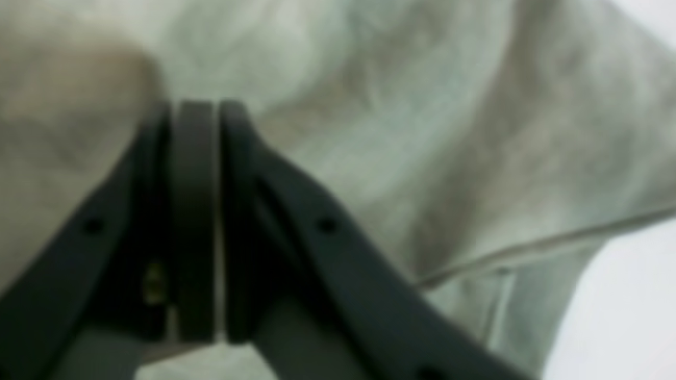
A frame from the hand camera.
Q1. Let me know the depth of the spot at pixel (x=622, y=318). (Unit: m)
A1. 0.181

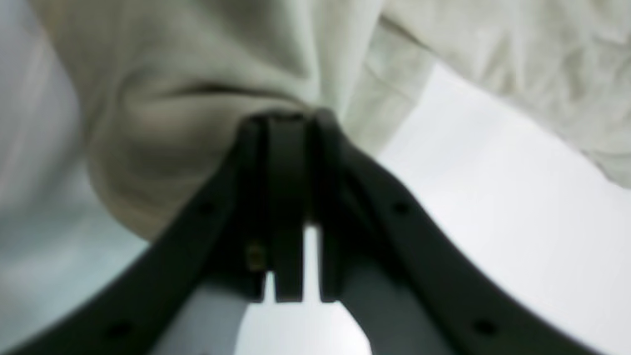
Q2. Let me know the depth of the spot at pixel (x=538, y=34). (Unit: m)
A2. 0.182

